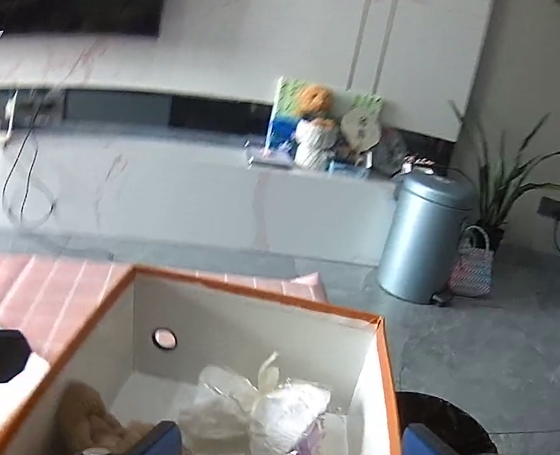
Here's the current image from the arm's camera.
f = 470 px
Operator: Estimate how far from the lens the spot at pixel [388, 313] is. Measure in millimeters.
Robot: Its depth is about 1472 millimeters.
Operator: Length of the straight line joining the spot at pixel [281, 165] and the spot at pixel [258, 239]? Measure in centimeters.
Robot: Approximately 27.0 centimeters.
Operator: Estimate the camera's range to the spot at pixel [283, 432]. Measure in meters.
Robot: Roughly 0.330 meters.
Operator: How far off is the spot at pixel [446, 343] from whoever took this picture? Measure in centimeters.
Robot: The spot at pixel [446, 343] sits about 136.3 centimeters away.
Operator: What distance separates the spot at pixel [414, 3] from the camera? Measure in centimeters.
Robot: About 164.9 centimeters.
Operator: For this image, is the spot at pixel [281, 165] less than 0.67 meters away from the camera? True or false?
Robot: False.
